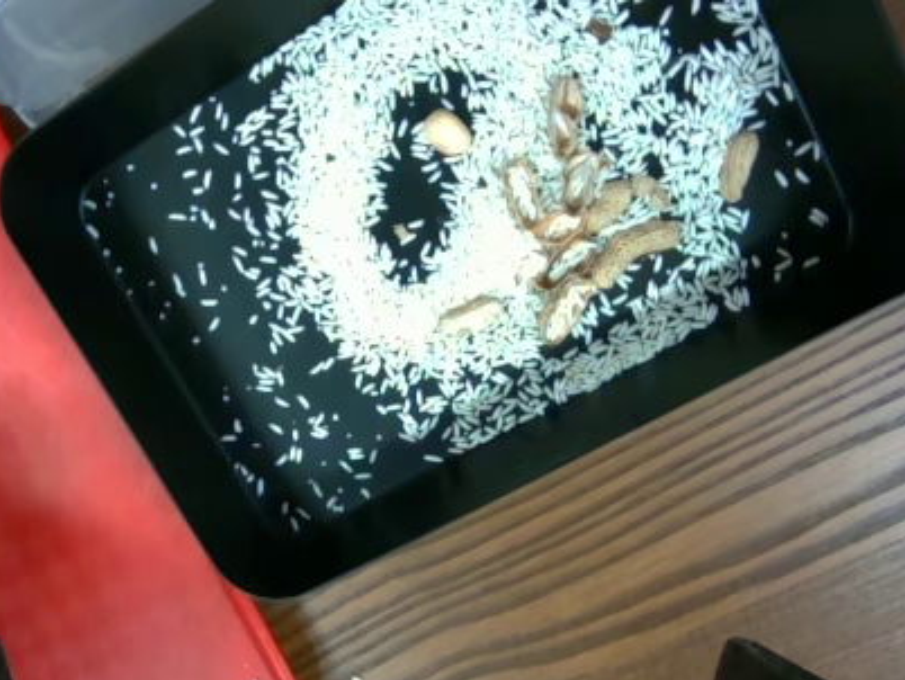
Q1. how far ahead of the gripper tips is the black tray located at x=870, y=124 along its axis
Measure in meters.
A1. Approx. 0.177 metres.

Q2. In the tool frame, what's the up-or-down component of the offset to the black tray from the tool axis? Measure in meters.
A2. Moving 0.056 metres up aligns it.

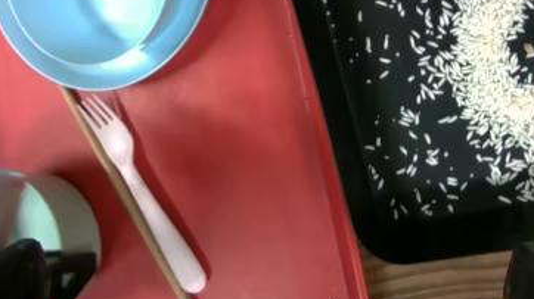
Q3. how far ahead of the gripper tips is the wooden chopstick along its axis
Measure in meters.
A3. Approx. 0.222 metres.

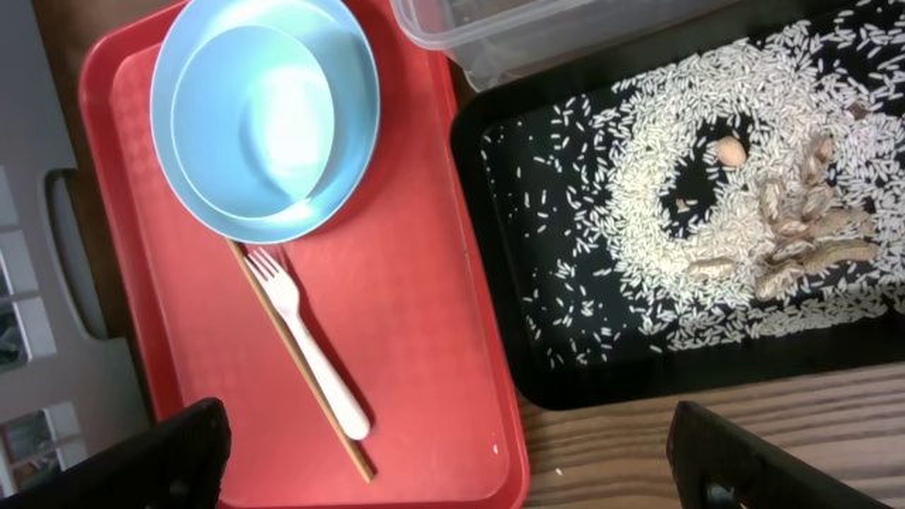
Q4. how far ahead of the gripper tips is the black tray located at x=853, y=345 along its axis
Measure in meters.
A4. Approx. 0.128 metres.

